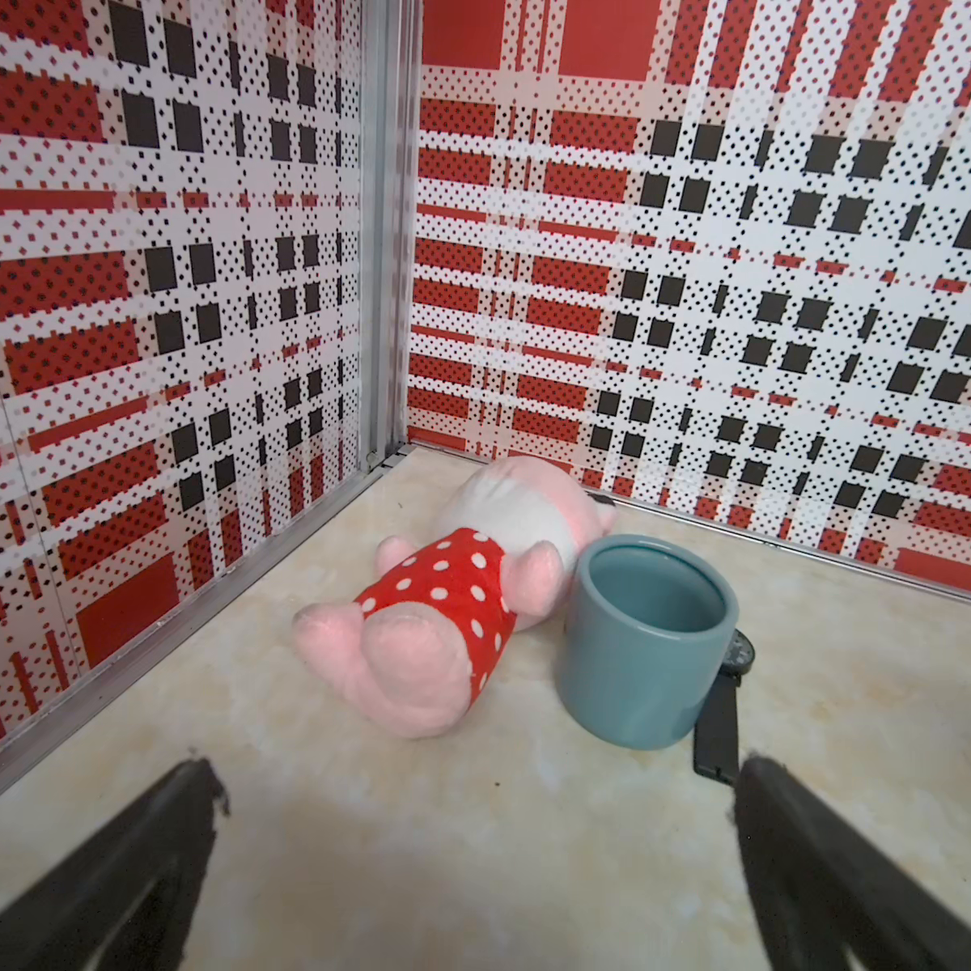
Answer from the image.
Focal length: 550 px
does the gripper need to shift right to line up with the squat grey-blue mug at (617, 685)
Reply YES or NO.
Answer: YES
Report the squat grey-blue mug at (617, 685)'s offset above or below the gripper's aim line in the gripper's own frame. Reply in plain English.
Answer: The TCP, moving up or down in the end effector's frame to center on the squat grey-blue mug at (617, 685), needs to go 10.7 centimeters down.
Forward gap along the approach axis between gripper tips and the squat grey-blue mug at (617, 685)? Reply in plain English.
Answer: In the gripper's forward direction, the gap from the tips to the squat grey-blue mug at (617, 685) measures 12.4 centimeters.
